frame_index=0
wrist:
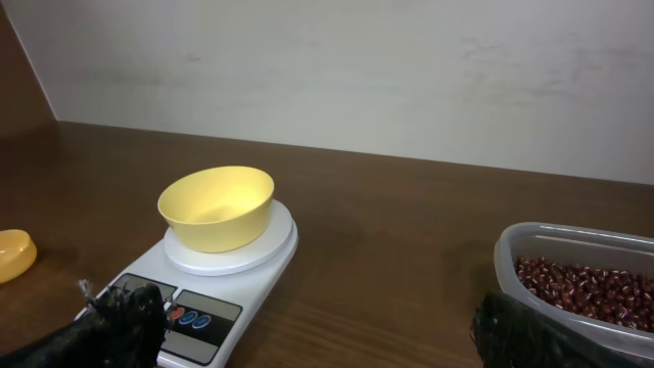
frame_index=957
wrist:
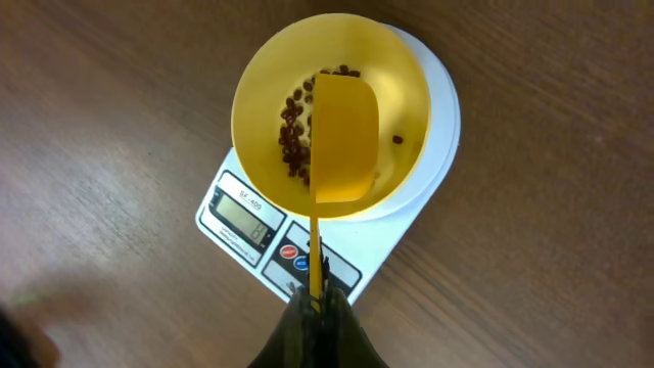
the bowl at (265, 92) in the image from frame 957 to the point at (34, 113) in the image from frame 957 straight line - 13 inches
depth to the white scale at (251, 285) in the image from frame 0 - 12 inches
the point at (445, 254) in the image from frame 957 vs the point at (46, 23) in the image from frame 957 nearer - the point at (445, 254) in the image from frame 957
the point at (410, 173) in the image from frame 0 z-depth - 22 inches
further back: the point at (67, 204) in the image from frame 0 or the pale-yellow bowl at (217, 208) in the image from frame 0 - the point at (67, 204) in the image from frame 0
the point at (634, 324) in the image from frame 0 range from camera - 10 inches
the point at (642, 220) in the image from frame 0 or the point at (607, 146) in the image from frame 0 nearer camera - the point at (642, 220) in the image from frame 0
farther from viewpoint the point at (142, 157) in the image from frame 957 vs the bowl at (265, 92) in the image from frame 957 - the point at (142, 157) in the image from frame 957
